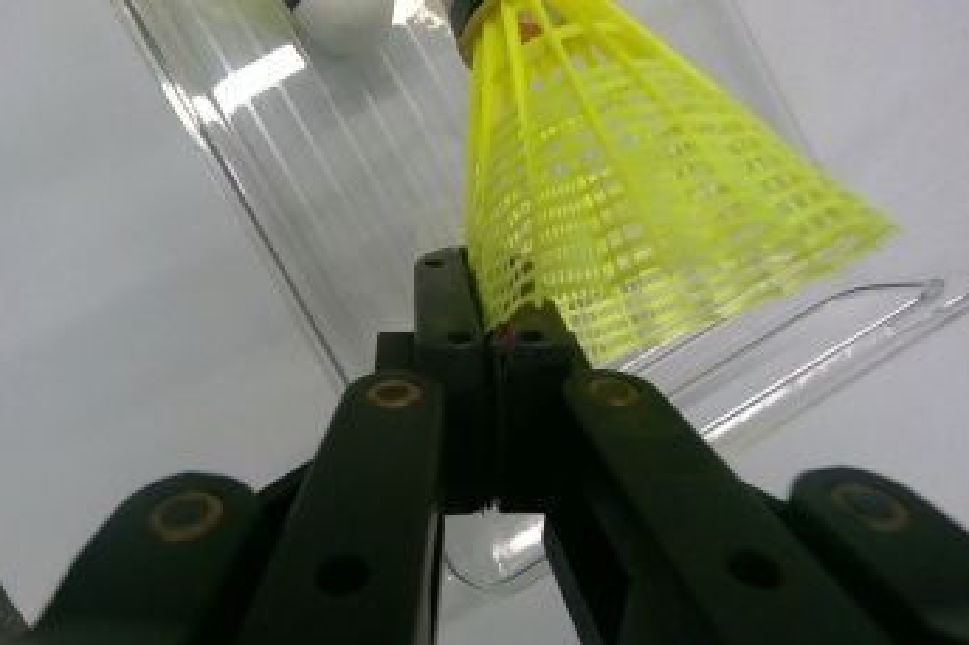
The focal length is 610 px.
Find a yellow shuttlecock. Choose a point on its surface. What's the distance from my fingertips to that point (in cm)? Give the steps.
Where the fingertips would meet: pixel (464, 311), depth ≈ 10.8 cm
Yellow shuttlecock: pixel (654, 218), depth ≈ 8.7 cm
Forward = object depth - fingertip depth = 8.7 - 10.8 = -2.1 cm
Right of the fingertips ≈ 2.6 cm
Down from the fingertips ≈ -1.2 cm
Distance = √(forward² + right² + down²) = √((-2.1)² + 2.6² + (-1.2)²) = 3.6 cm
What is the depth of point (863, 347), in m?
0.197
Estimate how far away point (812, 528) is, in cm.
6.1
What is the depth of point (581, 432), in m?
0.075
